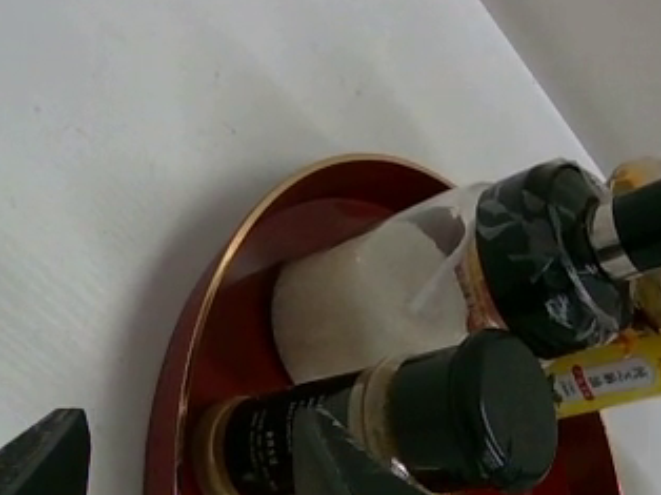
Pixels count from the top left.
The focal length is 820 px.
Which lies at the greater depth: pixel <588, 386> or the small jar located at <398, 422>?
Pixel <588, 386> lies farther out.

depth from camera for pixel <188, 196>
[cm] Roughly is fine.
That's 29 cm.

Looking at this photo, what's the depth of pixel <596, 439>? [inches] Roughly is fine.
Approximately 17 in.

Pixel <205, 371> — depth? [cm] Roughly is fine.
Depth: 27 cm.

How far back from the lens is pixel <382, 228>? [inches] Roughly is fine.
The depth is 11 in.

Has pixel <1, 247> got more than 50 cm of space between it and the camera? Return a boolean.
False

